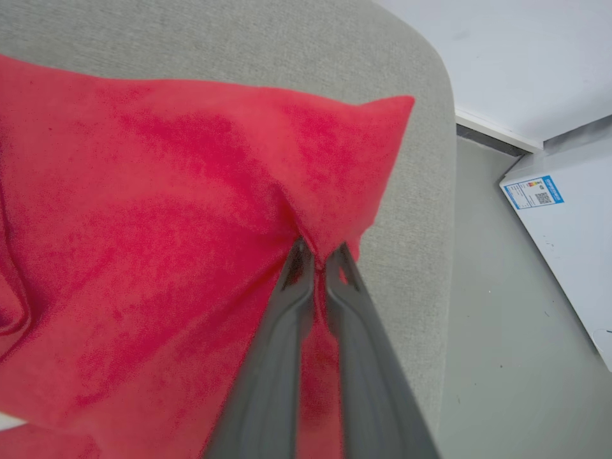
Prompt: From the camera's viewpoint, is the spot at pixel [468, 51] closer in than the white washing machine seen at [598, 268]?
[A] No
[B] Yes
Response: [B] Yes

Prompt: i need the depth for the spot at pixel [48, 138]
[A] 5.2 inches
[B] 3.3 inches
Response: [A] 5.2 inches

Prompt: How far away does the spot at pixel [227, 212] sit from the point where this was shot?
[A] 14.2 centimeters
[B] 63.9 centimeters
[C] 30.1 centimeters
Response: [A] 14.2 centimeters

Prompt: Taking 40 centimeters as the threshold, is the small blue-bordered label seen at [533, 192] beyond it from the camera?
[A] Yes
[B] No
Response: [A] Yes

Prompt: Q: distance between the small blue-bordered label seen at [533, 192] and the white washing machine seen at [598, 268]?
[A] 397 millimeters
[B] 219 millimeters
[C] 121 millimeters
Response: [B] 219 millimeters

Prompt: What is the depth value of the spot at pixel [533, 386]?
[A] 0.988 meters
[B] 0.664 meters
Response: [B] 0.664 meters

